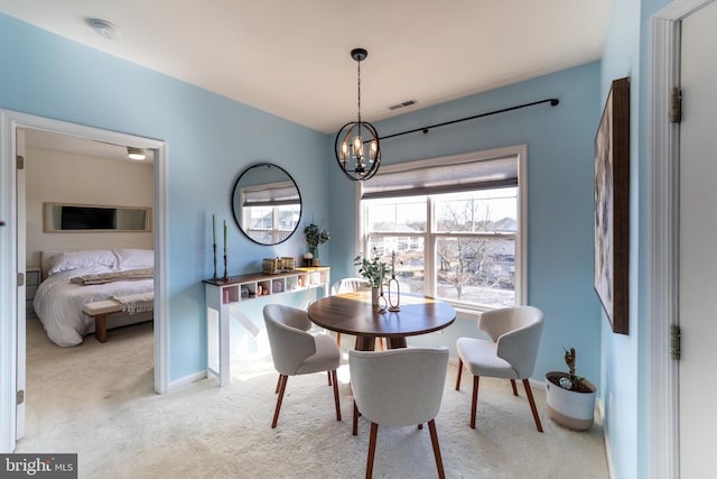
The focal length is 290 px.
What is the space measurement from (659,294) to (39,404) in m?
3.91

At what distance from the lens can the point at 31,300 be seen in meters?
4.54

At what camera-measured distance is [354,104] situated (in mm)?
3121

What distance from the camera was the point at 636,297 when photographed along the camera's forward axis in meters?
1.11

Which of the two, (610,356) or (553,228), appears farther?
(553,228)

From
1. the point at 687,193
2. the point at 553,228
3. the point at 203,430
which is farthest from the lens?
the point at 553,228

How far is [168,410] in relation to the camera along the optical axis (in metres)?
2.22

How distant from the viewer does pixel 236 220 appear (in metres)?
3.02

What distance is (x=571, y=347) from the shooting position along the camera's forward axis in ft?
7.84

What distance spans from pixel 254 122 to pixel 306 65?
108 centimetres

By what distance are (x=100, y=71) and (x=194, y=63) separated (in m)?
0.64

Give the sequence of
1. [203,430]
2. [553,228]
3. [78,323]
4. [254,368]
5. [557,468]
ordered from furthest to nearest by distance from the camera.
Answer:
[78,323] → [254,368] → [553,228] → [203,430] → [557,468]

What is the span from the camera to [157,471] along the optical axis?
64.5 inches

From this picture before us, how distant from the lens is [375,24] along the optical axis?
6.18 ft

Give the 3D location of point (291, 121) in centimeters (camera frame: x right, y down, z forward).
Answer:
(-82, -145, 355)

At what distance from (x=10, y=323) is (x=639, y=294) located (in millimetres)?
3326

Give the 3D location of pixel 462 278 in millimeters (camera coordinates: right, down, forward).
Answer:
(1089, 412, 3033)

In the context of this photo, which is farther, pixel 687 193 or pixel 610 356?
pixel 610 356

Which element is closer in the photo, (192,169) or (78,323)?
(192,169)

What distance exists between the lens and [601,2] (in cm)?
171

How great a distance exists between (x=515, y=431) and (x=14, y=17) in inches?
165

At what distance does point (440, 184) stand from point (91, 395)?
3709 mm

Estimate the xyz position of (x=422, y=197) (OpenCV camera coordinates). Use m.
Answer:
(0.74, -0.48, 3.31)
